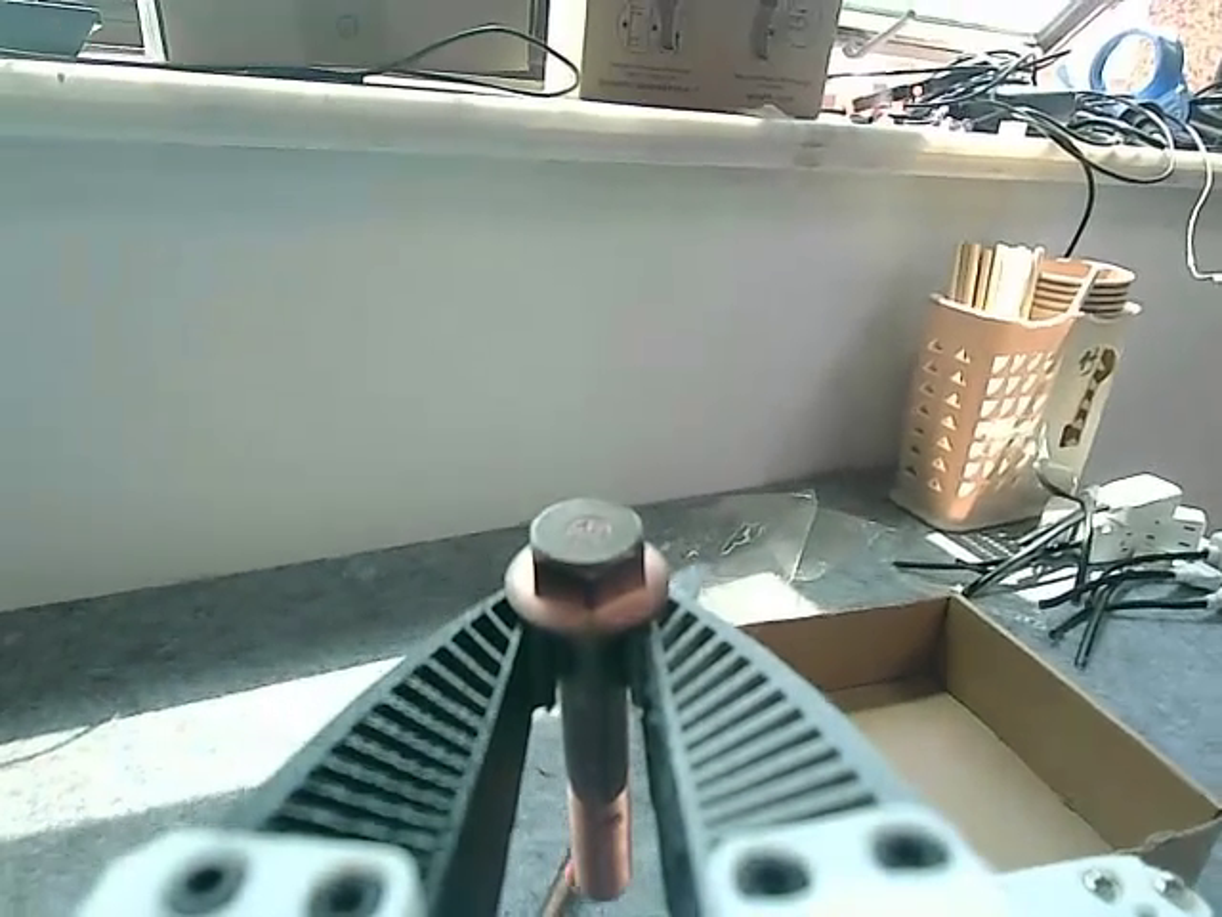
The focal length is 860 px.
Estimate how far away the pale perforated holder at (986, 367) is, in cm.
61.7
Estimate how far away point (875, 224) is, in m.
0.633
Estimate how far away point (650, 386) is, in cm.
59.4
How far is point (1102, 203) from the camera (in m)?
0.716
